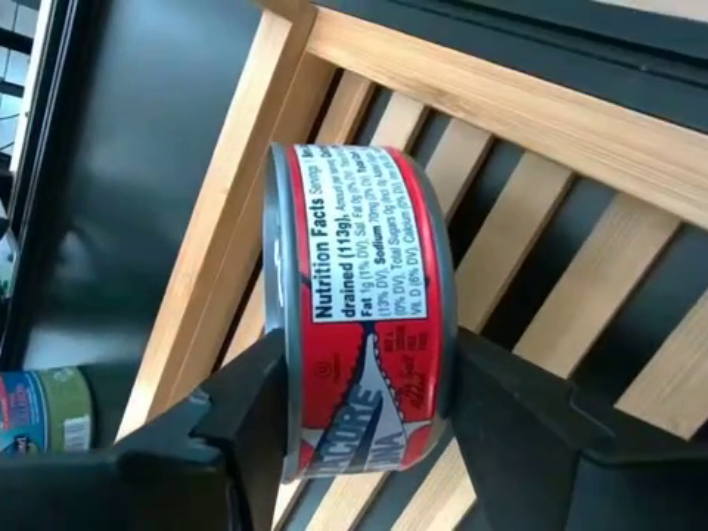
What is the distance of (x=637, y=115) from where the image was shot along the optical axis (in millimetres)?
108

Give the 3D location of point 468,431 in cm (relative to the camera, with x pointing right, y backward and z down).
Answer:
(2.4, -10.3, 3.5)

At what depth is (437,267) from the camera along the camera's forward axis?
0.314ft

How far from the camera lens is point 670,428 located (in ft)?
0.377

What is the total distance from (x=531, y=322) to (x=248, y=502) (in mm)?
97

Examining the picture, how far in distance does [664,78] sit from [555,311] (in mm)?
60

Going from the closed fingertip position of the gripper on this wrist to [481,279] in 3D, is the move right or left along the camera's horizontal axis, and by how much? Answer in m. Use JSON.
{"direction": "right", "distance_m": 0.034}

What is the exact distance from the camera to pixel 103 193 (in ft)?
1.100

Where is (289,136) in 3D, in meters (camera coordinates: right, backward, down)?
(-0.026, -0.194, -0.052)

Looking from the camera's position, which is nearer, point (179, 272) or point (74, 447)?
point (179, 272)

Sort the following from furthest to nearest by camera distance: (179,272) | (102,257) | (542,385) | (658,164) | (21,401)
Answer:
(102,257) > (21,401) > (179,272) > (658,164) > (542,385)

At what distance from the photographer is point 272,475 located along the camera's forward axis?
0.081 m

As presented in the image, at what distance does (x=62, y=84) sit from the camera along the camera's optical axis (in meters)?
0.363

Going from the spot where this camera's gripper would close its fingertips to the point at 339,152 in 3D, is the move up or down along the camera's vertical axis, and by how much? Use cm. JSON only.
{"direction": "up", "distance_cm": 4.4}

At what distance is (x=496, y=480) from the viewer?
0.090 m

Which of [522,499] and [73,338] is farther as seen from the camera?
[73,338]

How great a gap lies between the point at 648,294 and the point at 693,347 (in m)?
0.015

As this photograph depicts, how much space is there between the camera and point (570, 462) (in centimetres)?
6.4

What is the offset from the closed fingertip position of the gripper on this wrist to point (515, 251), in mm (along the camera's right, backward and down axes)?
(42, -30, -22)

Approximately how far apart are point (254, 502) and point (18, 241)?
1.449ft

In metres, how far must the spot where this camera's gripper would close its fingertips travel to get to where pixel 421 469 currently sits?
0.074

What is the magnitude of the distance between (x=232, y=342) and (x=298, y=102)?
11.9 cm

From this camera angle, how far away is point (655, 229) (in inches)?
4.60

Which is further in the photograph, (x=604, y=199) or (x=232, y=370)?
(x=604, y=199)

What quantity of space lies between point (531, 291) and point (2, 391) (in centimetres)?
32.3

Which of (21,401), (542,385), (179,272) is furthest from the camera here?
(21,401)

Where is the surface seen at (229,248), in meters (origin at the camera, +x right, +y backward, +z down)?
(-0.056, -0.210, -0.008)
